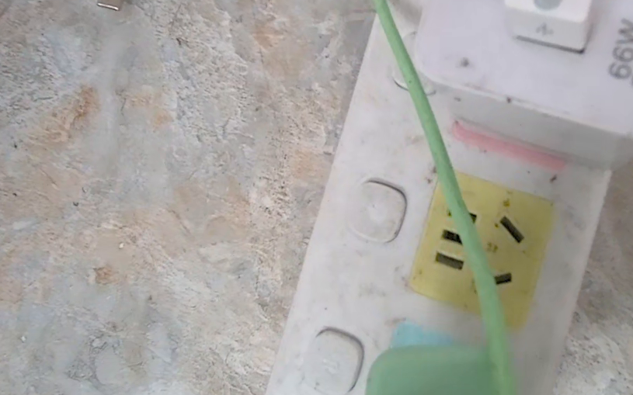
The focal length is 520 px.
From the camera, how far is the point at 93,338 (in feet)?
0.76

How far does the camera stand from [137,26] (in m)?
0.23

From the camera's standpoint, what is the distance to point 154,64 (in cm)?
22.4

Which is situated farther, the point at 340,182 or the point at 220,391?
the point at 220,391

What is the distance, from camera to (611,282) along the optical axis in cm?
15.2

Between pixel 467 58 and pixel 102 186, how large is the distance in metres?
0.17

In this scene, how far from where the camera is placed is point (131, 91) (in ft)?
0.75

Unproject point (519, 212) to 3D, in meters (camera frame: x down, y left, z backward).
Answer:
(0.004, -0.056, -0.137)

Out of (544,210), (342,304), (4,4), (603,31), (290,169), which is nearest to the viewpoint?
(603,31)

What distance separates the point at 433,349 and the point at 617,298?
97mm

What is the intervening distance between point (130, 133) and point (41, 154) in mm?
40

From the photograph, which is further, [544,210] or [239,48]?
[239,48]

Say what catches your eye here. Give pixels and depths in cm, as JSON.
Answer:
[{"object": "green square plug", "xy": [433, 382], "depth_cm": 8.7}, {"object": "long white power strip", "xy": [332, 237], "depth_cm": 15.9}]

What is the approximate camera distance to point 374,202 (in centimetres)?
15.3

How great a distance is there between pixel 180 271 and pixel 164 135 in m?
0.05

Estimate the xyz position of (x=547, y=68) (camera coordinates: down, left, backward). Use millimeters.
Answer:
(-22, -42, -87)

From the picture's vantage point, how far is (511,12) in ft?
0.28

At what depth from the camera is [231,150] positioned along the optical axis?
0.685ft
